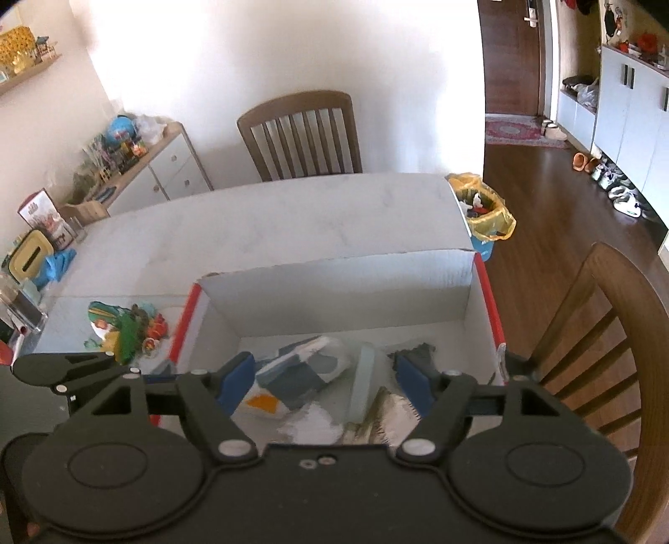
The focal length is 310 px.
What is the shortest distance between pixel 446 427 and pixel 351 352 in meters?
0.27

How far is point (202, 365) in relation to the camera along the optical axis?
29.3cm

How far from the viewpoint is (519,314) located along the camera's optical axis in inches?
43.62

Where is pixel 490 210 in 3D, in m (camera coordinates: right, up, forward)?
(0.672, 0.312, 1.139)

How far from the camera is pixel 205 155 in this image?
1308 mm

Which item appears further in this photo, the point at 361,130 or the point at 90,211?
the point at 361,130

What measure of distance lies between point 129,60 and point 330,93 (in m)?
0.95

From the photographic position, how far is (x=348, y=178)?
0.57 meters

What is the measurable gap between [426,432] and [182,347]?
0.26m

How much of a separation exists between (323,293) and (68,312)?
2.091ft

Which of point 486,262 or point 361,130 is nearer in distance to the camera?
point 361,130

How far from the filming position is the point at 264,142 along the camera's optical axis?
115.5 centimetres

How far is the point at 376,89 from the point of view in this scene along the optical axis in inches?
39.63

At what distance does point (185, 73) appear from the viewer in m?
0.98

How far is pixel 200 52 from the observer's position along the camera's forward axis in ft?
3.00

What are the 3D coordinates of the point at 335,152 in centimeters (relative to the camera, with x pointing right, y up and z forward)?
(3.3, 53.3, 117.5)

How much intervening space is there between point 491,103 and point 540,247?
5.559 ft

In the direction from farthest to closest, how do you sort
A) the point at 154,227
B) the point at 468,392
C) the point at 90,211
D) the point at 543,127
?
the point at 543,127 > the point at 90,211 > the point at 154,227 > the point at 468,392

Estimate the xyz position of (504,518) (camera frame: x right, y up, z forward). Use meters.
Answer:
(0.027, -0.036, 0.032)

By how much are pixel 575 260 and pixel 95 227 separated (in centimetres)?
201.1

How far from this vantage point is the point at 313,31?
2.775ft

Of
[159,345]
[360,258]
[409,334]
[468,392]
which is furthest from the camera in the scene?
[159,345]
